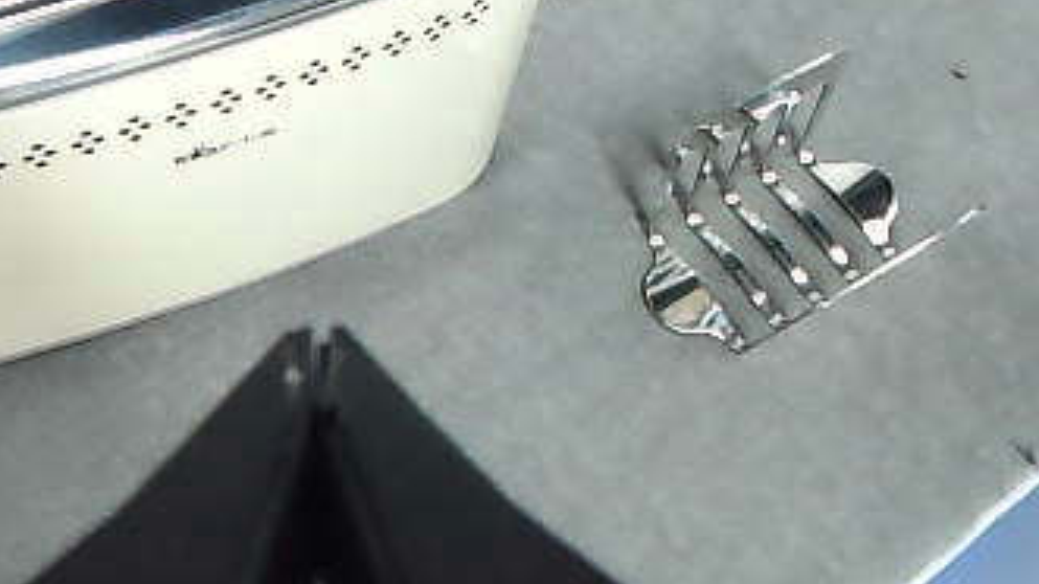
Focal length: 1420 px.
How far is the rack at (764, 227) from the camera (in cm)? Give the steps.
Real span ≈ 8.8 cm
Opposite edges: (730, 107), (837, 303)
Span in the image = √((837 - 730)² + (303 - 107)²) = 223 px
Depth = focal length × real span / span in the image = 1420 × 8.8 / 223 = 56.0 cm
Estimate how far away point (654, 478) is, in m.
0.49
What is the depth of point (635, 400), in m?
0.51
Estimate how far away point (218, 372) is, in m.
0.51
